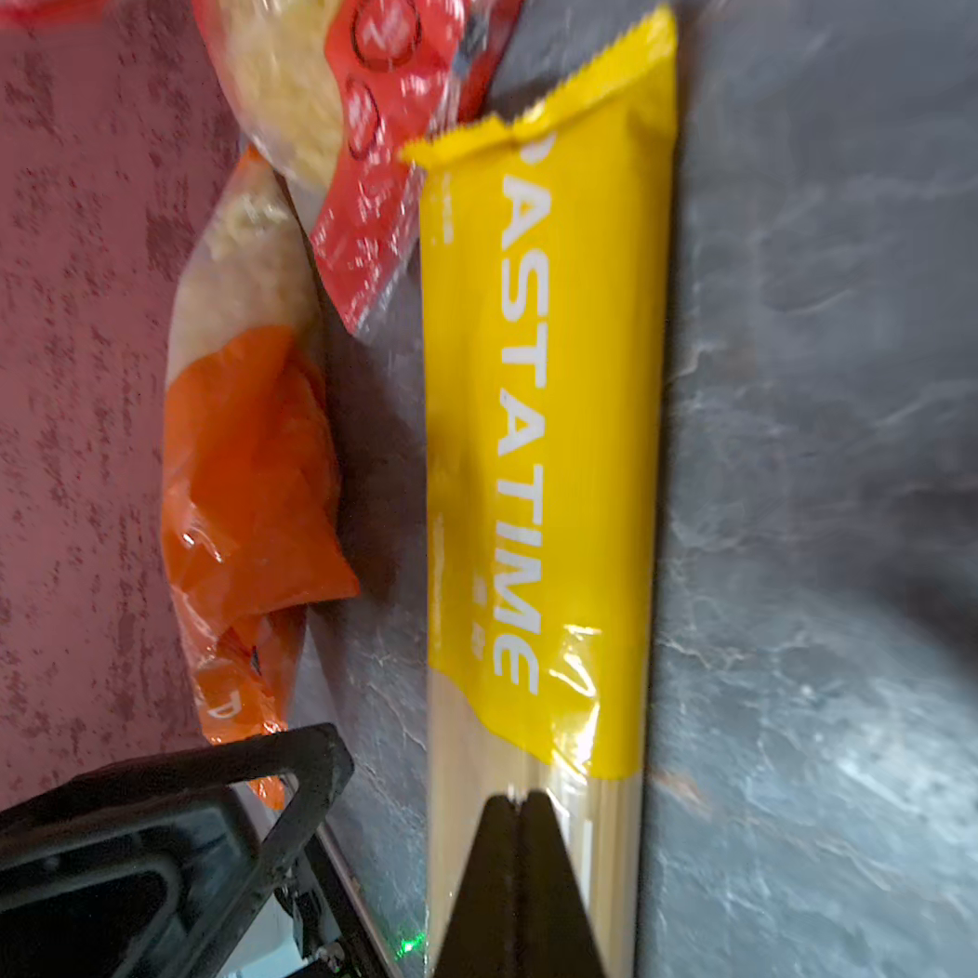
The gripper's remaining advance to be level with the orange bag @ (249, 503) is 15 cm.
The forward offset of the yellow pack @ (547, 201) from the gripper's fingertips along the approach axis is 8 cm.
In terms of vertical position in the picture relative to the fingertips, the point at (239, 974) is further down.
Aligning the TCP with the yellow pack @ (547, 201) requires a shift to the right.
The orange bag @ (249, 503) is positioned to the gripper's left.
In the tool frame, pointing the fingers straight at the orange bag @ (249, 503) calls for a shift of 10 cm to the left and 3 cm down.
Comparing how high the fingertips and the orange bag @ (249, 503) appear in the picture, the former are lower.
